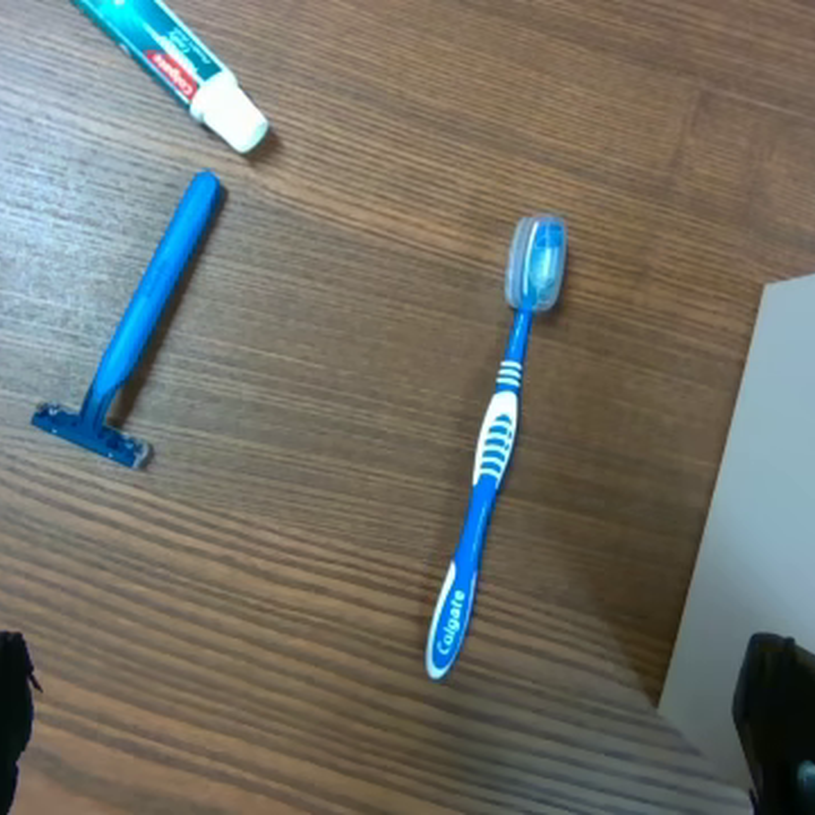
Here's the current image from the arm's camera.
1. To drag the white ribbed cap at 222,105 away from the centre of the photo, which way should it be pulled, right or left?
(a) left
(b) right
a
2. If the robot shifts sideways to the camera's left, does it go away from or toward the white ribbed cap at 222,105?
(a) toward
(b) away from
a
